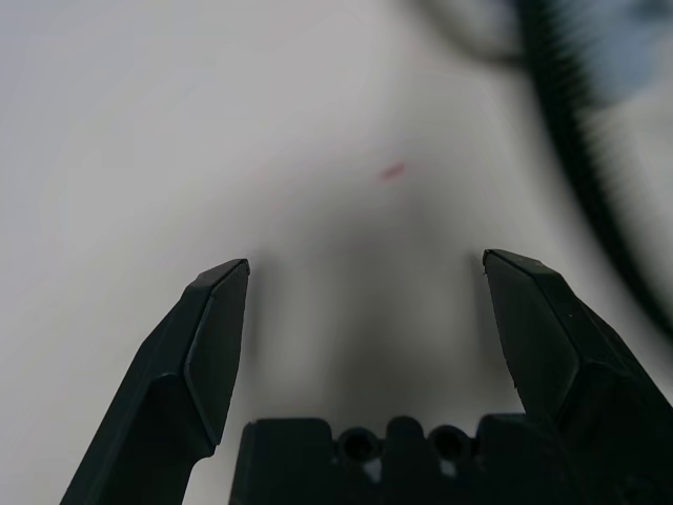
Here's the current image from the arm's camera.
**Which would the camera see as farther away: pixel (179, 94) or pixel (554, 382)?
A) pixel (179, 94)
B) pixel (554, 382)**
A

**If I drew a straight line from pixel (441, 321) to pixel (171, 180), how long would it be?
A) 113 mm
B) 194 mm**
A

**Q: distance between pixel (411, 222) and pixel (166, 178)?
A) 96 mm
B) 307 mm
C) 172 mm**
A

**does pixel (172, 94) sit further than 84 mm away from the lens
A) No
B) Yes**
B

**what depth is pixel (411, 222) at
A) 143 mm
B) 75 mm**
A

